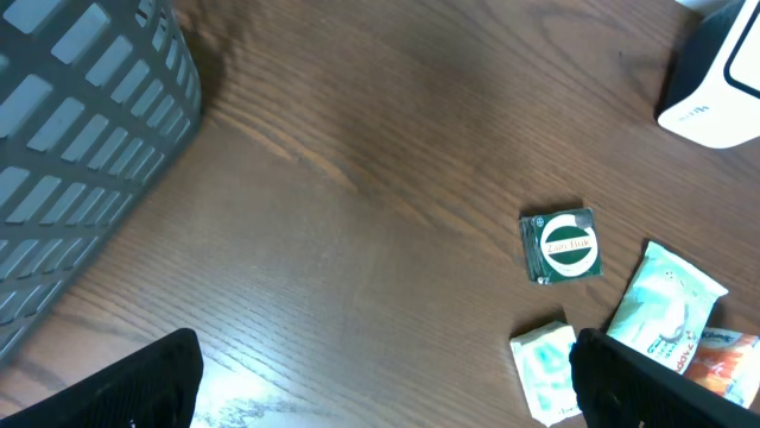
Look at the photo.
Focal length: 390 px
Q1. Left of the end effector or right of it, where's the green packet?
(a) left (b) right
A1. b

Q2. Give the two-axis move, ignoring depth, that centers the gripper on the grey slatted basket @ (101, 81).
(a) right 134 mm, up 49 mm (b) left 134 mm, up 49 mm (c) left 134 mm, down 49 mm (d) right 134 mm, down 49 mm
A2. b

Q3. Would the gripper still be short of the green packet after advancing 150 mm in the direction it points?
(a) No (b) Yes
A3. b

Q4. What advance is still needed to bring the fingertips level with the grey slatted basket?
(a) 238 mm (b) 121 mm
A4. b

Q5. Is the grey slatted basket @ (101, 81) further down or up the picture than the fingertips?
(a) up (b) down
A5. a

